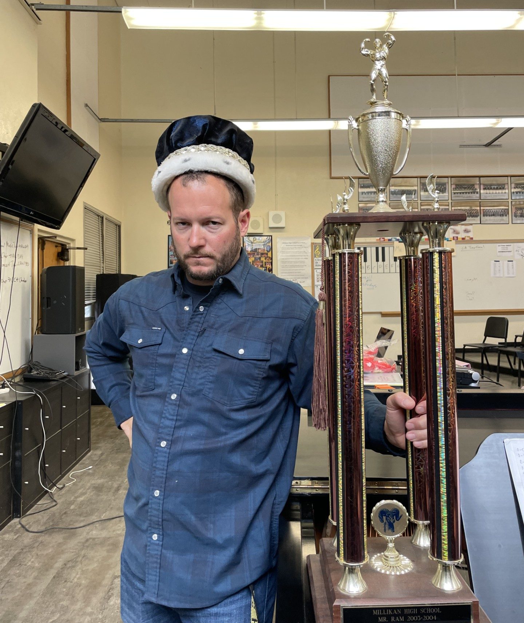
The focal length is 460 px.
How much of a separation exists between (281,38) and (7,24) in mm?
4473

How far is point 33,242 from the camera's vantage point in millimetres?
3770

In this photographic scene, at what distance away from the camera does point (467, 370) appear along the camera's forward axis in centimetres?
246

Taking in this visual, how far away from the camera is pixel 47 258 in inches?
169

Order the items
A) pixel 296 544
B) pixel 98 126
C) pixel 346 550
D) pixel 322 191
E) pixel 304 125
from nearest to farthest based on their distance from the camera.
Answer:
pixel 346 550, pixel 296 544, pixel 304 125, pixel 98 126, pixel 322 191

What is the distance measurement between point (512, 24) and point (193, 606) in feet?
12.8

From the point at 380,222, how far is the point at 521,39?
7.88 metres

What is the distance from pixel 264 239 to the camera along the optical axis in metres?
6.60

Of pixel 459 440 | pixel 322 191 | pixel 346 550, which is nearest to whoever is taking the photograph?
pixel 346 550

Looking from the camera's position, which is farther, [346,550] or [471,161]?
[471,161]

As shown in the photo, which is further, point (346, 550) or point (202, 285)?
point (202, 285)

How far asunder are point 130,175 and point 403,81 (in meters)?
4.22

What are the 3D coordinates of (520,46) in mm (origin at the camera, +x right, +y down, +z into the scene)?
(3763, -3858, 6641)

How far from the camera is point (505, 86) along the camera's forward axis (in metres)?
6.67

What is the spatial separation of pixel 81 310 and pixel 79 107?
2516mm

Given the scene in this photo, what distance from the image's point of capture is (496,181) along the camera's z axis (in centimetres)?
669

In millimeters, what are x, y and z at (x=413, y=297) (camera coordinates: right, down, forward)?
(273, -25, 822)

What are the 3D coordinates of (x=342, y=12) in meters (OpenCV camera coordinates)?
(0.53, -1.98, 3.02)

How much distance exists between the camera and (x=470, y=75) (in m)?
6.66

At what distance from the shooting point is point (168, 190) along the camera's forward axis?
99 cm

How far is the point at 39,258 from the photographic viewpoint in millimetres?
4109

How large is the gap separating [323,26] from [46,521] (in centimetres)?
374

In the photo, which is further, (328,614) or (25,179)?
(25,179)
